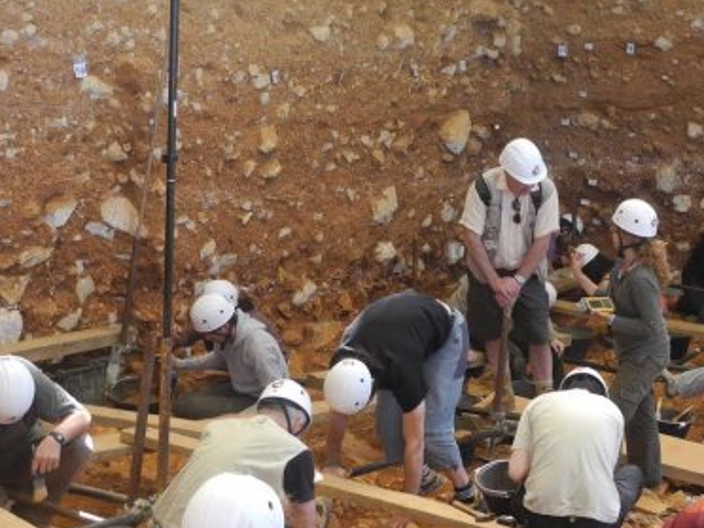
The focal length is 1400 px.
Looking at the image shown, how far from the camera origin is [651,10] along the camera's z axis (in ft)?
41.3

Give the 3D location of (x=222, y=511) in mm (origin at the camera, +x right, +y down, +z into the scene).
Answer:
(-361, 692, 3932)

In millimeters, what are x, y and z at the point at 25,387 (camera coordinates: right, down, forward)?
(-1524, 577, 6662)

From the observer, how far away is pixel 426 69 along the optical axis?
12278 mm

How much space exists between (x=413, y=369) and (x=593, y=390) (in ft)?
3.06

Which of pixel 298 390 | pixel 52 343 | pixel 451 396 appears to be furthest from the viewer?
pixel 52 343

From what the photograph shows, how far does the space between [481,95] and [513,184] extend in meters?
4.33

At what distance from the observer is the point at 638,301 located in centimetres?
762

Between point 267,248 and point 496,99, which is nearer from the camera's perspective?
point 267,248

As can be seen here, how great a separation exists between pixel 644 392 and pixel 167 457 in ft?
8.66

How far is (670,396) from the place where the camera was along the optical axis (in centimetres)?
984

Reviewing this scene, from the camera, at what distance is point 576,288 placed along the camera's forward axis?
11766 mm

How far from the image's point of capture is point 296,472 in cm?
576

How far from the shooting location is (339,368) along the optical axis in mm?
7078

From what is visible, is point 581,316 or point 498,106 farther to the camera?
point 498,106

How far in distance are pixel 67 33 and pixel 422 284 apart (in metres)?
4.18

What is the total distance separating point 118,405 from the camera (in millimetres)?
9240

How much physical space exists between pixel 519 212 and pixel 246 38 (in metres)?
2.92

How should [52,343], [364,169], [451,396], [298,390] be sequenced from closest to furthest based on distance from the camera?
[298,390], [451,396], [52,343], [364,169]

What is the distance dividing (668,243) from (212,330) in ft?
19.8

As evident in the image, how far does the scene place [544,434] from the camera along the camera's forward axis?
665 centimetres

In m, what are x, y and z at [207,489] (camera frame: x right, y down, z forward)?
(-0.42, 0.65, 4.06)

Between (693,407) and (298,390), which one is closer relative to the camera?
(298,390)
